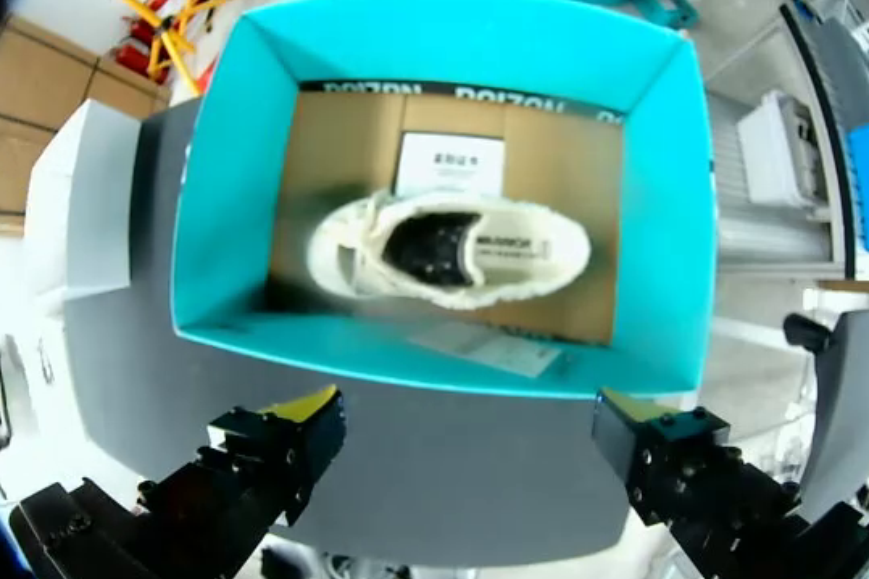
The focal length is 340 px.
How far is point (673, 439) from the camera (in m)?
0.067
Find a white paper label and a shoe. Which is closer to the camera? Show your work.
White paper label: at (436, 160), depth ≈ 34.0 cm
Shoe: at (450, 249), depth ≈ 26.0 cm
Comparison: 26.0 < 34.0
Closer to the camera: shoe
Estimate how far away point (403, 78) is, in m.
0.309
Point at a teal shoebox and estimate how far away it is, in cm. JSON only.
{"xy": [505, 45], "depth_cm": 25.1}
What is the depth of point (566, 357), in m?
0.264
